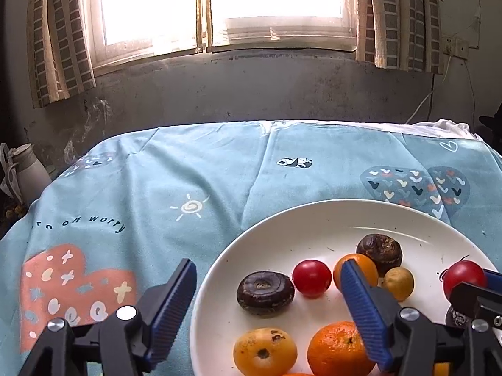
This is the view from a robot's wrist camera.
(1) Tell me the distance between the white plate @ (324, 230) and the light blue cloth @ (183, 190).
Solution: 18.1 centimetres
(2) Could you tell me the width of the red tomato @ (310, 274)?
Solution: 2.9 centimetres
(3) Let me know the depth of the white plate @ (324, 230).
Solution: 24.9 centimetres
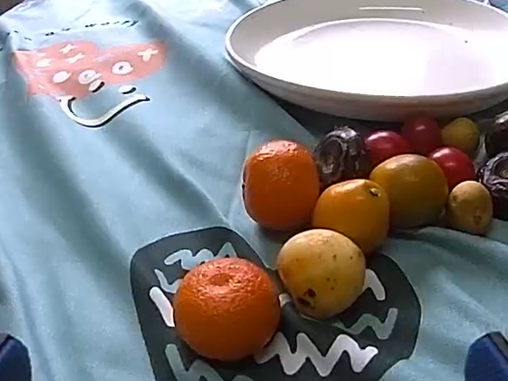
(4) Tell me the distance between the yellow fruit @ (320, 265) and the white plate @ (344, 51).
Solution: 27.4 centimetres
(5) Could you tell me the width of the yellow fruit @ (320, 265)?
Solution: 3.6 centimetres
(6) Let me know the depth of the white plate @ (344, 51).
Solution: 44.5 centimetres
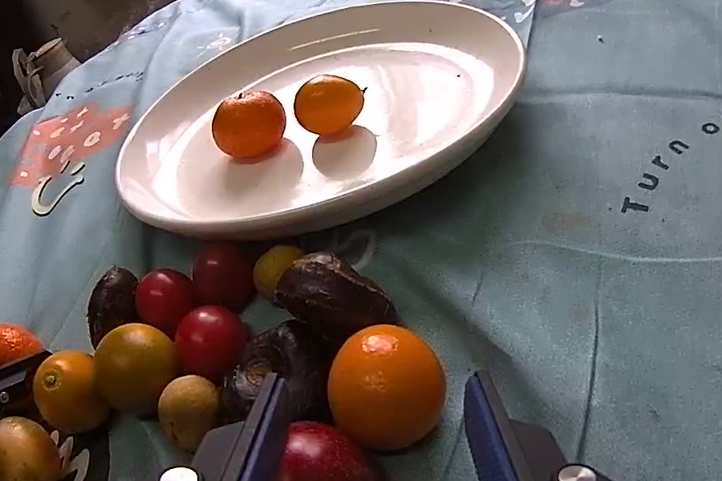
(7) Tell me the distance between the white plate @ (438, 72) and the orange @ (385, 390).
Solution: 23.0 centimetres
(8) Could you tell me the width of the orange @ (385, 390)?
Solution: 3.6 centimetres
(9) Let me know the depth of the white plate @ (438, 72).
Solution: 30.3 centimetres
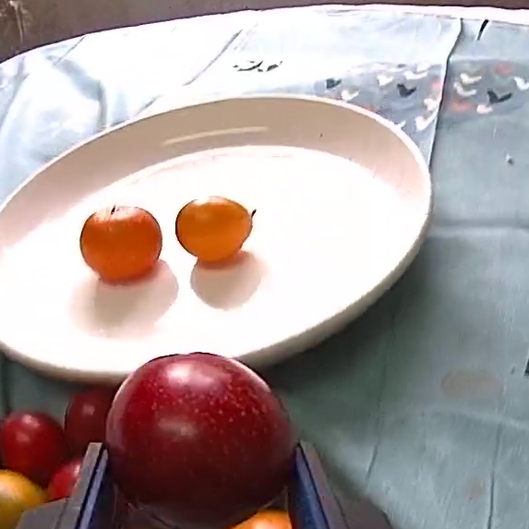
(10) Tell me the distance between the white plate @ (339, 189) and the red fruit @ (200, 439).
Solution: 25.0 centimetres
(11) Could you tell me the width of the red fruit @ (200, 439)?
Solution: 3.7 centimetres
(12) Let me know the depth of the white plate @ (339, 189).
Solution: 32.0 centimetres
